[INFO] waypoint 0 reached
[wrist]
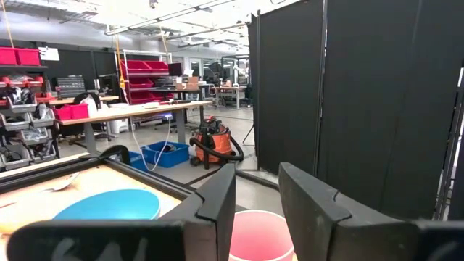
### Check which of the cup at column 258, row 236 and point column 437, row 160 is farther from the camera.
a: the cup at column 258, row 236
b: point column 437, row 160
b: point column 437, row 160

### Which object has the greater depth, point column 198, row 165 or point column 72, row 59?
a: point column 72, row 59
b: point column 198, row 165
a: point column 72, row 59

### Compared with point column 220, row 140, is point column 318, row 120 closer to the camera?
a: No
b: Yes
b: Yes

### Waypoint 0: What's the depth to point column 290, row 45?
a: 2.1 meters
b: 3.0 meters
a: 2.1 meters

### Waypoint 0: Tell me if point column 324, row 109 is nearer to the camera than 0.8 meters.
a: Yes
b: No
b: No

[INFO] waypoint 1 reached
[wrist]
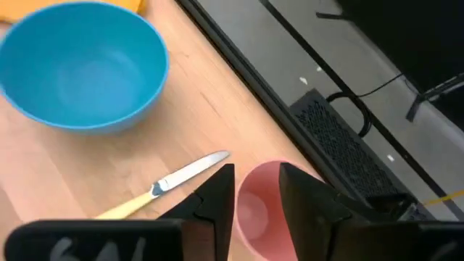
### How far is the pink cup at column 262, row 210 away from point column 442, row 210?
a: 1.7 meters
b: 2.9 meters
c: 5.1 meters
a: 1.7 meters

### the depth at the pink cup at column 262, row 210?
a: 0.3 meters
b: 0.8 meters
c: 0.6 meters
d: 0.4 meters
a: 0.3 meters

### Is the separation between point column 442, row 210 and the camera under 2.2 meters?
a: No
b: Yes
b: Yes

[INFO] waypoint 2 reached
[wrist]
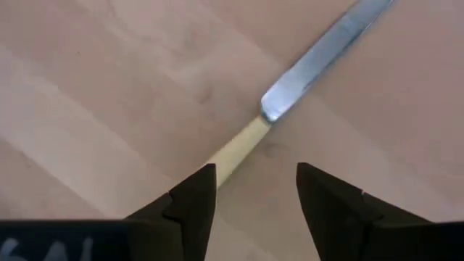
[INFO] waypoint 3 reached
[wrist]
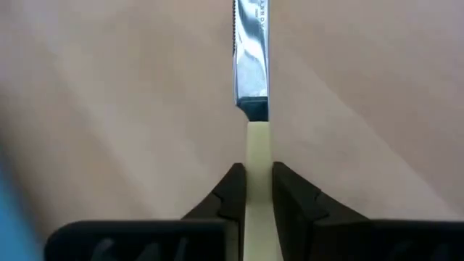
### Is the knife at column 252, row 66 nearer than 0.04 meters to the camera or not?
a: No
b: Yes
a: No

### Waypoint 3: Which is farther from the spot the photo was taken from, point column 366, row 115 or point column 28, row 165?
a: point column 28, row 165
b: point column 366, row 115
a: point column 28, row 165

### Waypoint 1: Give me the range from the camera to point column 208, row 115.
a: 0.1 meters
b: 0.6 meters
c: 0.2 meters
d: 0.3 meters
d: 0.3 meters

